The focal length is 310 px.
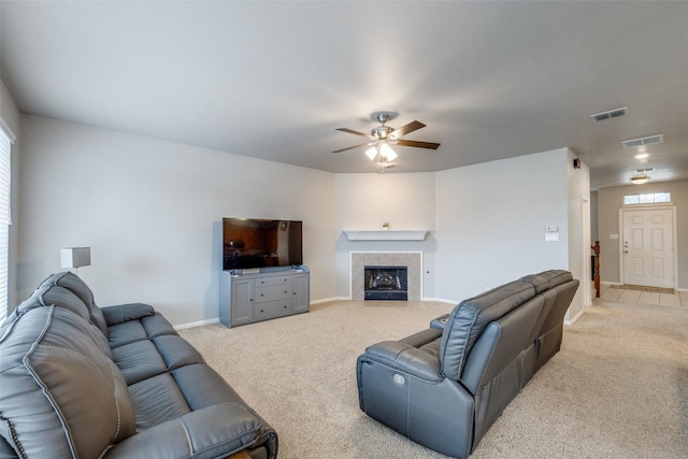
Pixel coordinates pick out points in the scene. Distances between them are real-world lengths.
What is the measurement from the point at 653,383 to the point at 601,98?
2.63 metres

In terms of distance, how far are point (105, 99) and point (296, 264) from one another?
3.35m

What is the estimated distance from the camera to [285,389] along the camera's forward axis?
2682mm

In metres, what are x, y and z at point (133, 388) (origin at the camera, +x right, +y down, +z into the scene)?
(-1.21, 0.91, 1.78)

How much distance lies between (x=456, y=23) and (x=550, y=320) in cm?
259

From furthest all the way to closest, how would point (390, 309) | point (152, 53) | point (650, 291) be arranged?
point (650, 291) > point (390, 309) > point (152, 53)

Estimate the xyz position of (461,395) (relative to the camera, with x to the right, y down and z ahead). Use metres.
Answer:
(0.68, 0.95, 1.78)

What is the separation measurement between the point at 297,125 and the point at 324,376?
2720 millimetres

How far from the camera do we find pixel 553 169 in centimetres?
464

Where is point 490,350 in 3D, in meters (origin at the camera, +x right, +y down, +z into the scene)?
(0.82, 0.68, 1.72)

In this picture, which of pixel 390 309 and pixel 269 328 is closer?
pixel 269 328

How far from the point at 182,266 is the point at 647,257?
33.6ft

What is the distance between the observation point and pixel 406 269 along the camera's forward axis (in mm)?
6188

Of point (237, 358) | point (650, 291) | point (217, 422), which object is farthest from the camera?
point (650, 291)

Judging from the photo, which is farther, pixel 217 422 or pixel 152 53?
pixel 152 53

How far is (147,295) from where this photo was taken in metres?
4.07

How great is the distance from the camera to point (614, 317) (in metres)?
4.84

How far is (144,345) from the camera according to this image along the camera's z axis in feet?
7.98

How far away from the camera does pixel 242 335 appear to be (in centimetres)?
405

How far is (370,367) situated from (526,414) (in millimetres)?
1247

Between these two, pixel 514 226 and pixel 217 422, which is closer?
pixel 217 422

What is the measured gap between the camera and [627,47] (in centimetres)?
212

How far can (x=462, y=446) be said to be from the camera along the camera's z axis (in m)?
1.79
